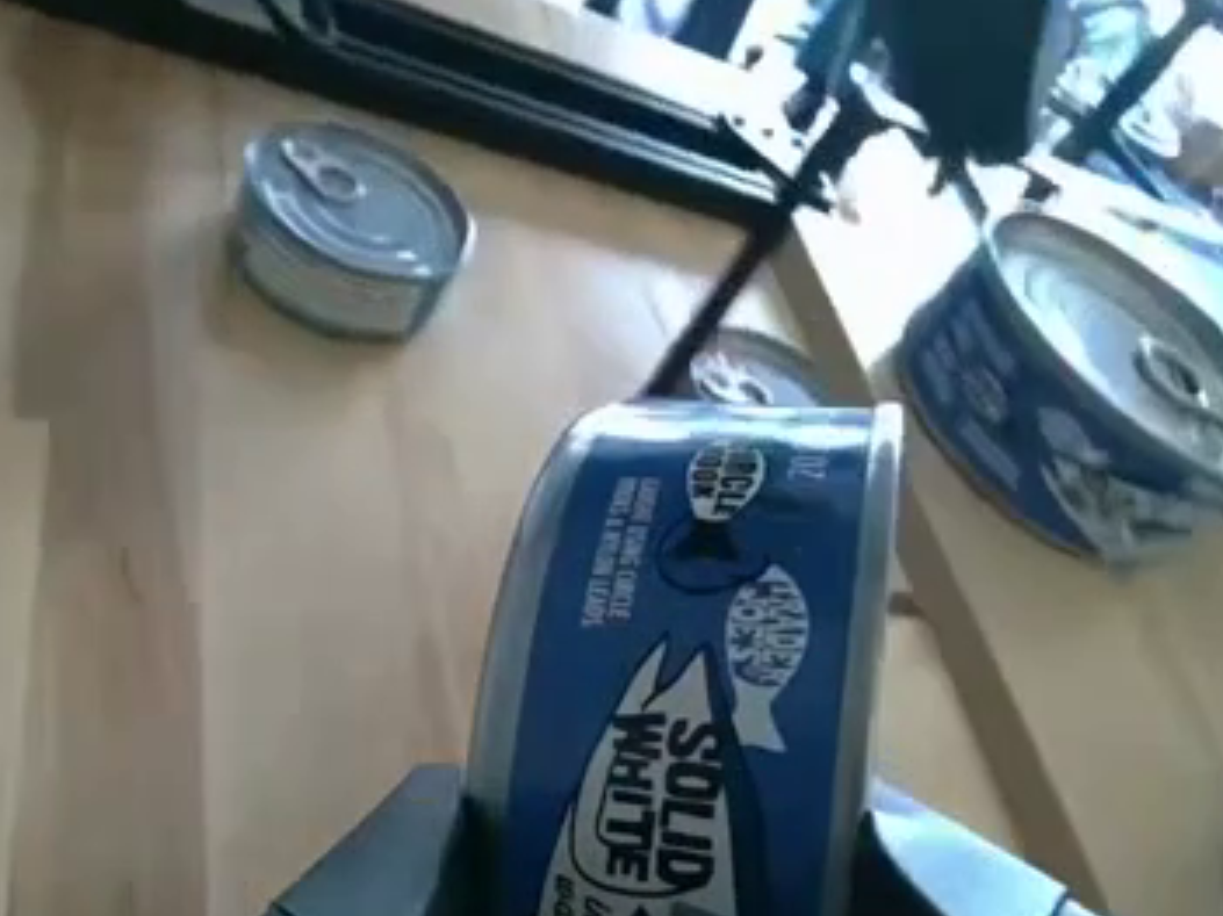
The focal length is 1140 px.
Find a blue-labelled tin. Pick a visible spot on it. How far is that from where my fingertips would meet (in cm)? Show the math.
Where the fingertips would meet: pixel (655, 813), depth ≈ 10.9 cm
Blue-labelled tin: pixel (695, 792), depth ≈ 9.2 cm
Forward = object depth - fingertip depth = 9.2 - 10.9 = -1.7 cm
Right of the fingertips ≈ 0.2 cm
Down from the fingertips ≈ -0.5 cm
Distance = sqrt(forward^2 + right^2 + down^2) = sqrt((-1.7)^2 + 0.2^2 + (-0.5)^2) = 1.8 cm
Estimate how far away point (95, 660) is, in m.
0.297
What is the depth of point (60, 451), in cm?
33.0
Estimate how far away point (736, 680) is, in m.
0.093
